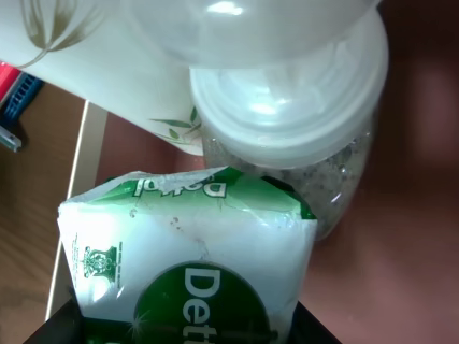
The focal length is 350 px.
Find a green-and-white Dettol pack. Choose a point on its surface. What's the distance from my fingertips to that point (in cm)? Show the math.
Where the fingertips would meet: at (185, 320), depth ≈ 9.5 cm
Green-and-white Dettol pack: at (187, 243), depth ≈ 6.9 cm
Ahead = object depth − fingertip depth = 6.9 − 9.5 = -2.6 cm
Right of the fingertips ≈ 0.1 cm
Down from the fingertips ≈ -2.5 cm
Distance = √(ahead² + right² + down²) = √((-2.6)² + 0.1² + (-2.5)²) = 3.6 cm
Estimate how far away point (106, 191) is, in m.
0.078
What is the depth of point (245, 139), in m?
0.091
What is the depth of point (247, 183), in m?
0.078
